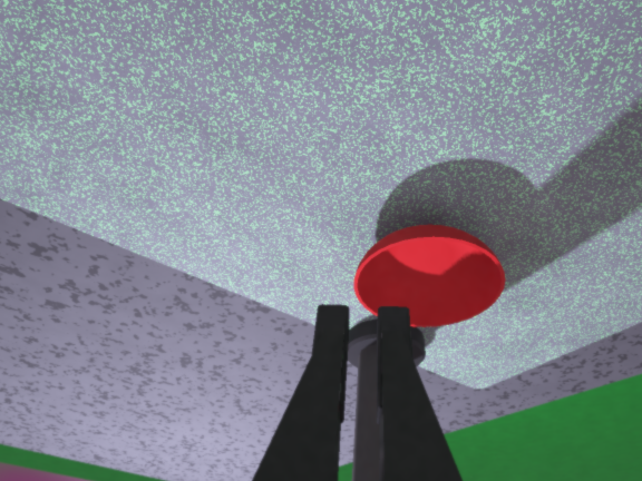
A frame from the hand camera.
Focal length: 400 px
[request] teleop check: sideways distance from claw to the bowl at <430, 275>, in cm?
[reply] Right by 5.8 centimetres.
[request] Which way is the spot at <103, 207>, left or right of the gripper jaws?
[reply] Left.
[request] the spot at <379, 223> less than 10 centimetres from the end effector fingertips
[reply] No.
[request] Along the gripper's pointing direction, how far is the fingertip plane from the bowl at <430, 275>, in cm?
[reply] Roughly 15.6 centimetres.
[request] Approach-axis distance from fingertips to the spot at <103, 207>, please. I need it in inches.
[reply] Roughly 6.5 inches.
